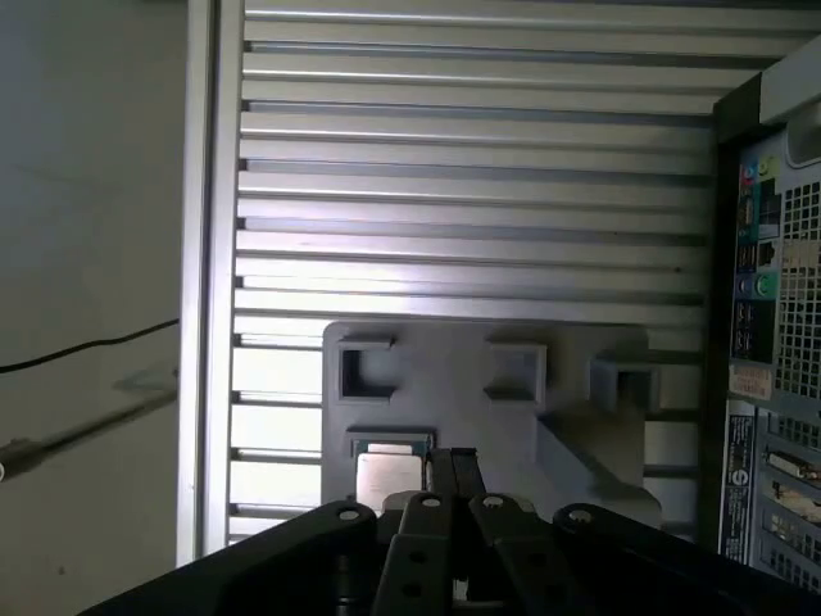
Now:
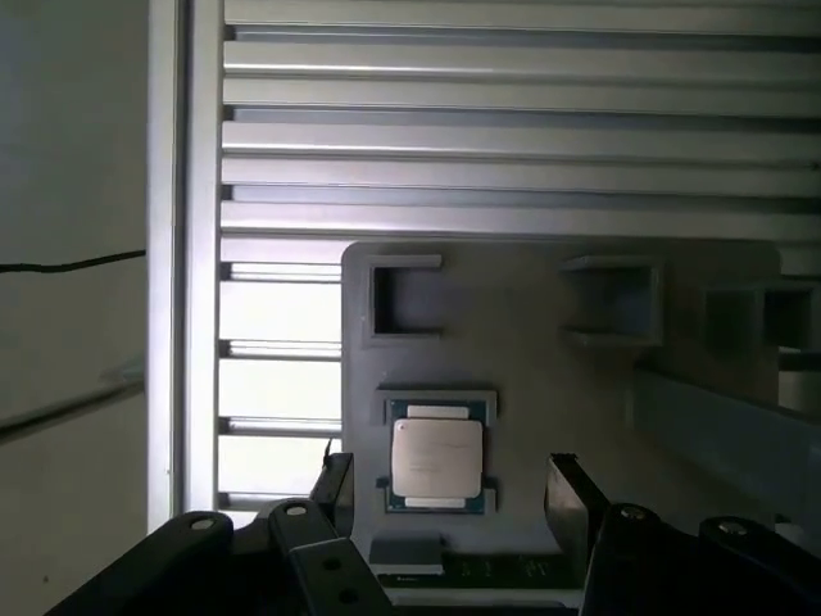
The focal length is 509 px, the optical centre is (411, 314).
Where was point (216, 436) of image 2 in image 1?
[228, 462]
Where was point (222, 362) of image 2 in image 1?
[234, 407]
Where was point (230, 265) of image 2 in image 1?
[240, 335]
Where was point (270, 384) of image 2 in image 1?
[269, 424]
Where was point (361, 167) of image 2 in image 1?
[338, 265]
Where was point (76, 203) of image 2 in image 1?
[95, 225]
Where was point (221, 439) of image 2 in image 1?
[232, 463]
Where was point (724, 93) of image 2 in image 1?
[608, 214]
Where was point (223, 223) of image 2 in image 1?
[236, 305]
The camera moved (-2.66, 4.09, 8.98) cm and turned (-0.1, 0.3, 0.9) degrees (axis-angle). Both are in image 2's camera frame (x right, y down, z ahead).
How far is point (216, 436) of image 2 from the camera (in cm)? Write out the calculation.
Match in image 1: (228, 462)
Lens distortion: small
With the camera's turn undone = (228, 462) rotated by (0.1, -0.3, -0.9) degrees = (227, 464)
Shift in y = 464 - 436 = 28 px
Pixels from centre = 464 - 314 = 150 px
Depth = (focal length * move down - pixels from centre * move ahead) / shift = (509 * 4.09 - 150 * 8.98) / 28 = (2081.81 - 1347) / 28 = 734.81 / 28 = 26.2 cm
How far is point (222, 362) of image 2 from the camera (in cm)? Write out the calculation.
Match in image 1: (234, 407)
Lens distortion: small
With the camera's turn undone = (234, 407) rotated by (0.1, -0.3, -0.9) degrees = (233, 409)
Shift in y = 409 - 362 = 47 px
Pixels from centre = 409 - 314 = 95 px
Depth = (focal length * move down - pixels from centre * move ahead) / shift = (509 * 4.09 - 95 * 8.98) / 47 = (2081.81 - 853.1) / 47 = 1228.71 / 47 = 26.1 cm
